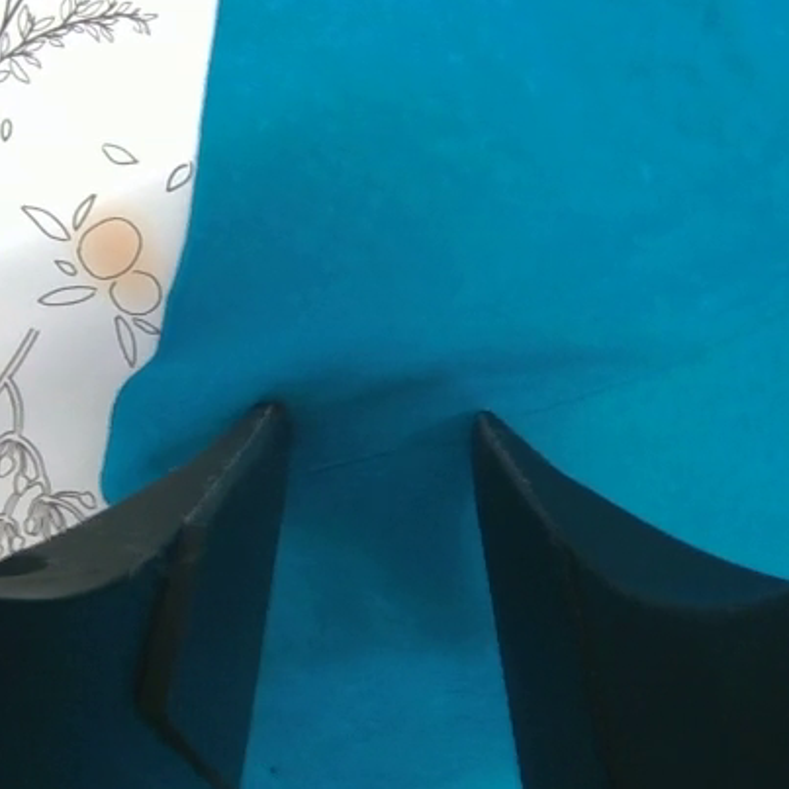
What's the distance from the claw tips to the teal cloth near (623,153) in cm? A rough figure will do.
Estimated at 7 centimeters.
